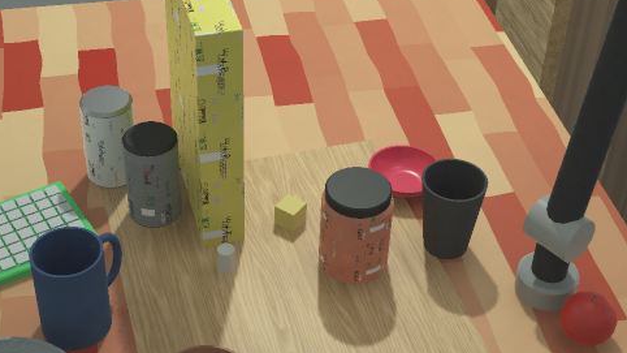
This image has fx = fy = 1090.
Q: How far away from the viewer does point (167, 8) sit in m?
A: ~1.33m
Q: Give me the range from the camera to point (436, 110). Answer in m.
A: ~1.57m
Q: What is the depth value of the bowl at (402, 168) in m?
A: ~1.46m
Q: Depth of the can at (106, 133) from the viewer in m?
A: ~1.35m
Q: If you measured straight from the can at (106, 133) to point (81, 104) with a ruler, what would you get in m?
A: ~0.05m
